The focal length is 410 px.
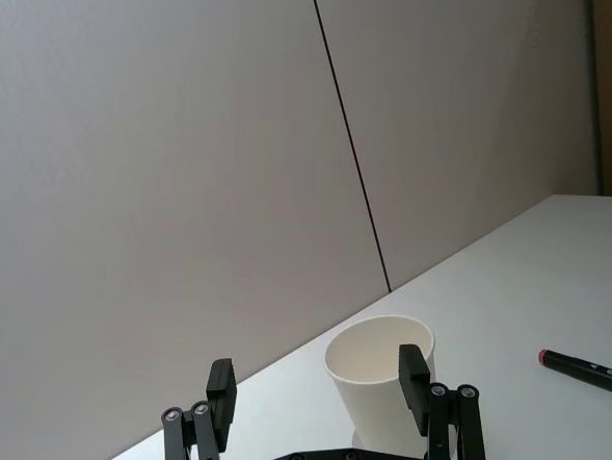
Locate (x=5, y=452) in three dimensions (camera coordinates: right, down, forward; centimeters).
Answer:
(-29.2, 21.6, 39.0)

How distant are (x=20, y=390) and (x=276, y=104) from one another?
40.7 centimetres

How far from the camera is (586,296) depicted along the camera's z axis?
1.620ft

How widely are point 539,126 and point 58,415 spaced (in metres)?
0.847

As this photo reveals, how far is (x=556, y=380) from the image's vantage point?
386 mm

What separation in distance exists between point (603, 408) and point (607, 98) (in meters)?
0.650

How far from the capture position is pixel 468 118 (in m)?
0.656

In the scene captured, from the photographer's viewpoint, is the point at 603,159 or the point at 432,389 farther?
the point at 603,159

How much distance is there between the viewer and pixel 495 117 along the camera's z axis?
2.248ft

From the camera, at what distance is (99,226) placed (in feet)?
1.354

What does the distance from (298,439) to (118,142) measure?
349mm

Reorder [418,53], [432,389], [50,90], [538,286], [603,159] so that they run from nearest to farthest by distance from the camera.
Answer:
[432,389] < [50,90] < [538,286] < [418,53] < [603,159]

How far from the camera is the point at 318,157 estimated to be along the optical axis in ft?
1.758

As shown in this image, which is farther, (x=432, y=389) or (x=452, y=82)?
(x=452, y=82)

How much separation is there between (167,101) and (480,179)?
51.7 centimetres

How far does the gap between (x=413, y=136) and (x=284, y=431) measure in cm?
43.4

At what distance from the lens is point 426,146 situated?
624mm

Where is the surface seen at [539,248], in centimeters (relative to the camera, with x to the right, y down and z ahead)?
(36.2, 2.8, 63.5)

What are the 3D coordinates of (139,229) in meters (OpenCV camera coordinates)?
(-0.178, -0.001, 0.434)

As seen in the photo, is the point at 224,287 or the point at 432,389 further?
the point at 224,287

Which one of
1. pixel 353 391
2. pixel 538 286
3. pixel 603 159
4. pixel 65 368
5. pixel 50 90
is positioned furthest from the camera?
pixel 603 159

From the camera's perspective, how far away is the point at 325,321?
0.574m

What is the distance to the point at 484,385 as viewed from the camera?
405mm
